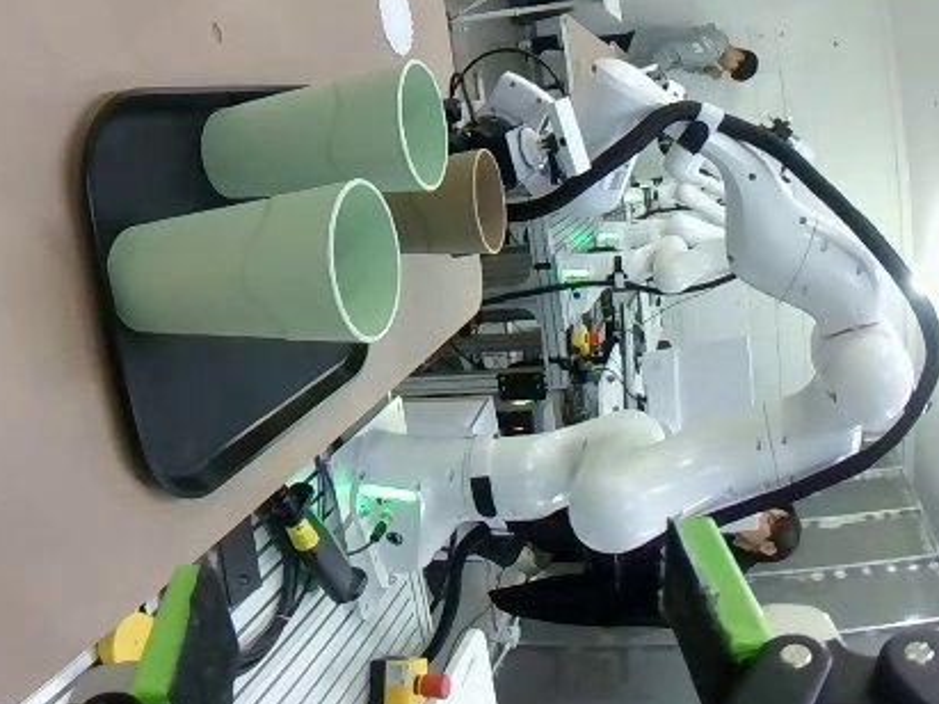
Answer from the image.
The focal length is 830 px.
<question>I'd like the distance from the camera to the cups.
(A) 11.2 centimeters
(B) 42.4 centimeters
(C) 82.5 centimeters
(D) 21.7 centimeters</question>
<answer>B</answer>
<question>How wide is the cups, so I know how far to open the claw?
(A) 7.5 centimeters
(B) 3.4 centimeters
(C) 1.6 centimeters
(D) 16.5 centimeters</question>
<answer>A</answer>
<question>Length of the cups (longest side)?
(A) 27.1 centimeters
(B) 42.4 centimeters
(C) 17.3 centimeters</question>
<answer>C</answer>
